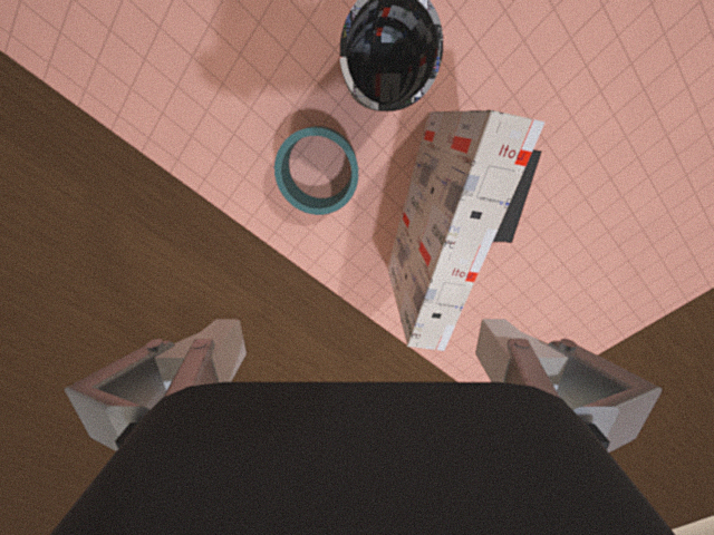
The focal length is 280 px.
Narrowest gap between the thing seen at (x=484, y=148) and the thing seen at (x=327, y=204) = 2.7 inches
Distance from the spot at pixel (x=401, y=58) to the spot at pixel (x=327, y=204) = 6.6 inches
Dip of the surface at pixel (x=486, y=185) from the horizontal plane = 0 deg
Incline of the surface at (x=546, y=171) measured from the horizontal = 0 deg
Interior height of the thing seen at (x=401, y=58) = 4.0 inches
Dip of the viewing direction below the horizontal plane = 62 deg
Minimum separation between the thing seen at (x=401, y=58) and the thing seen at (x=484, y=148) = 1.3 inches
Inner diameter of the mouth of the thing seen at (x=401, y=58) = 2.7 inches
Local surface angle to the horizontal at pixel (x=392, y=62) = 0 deg
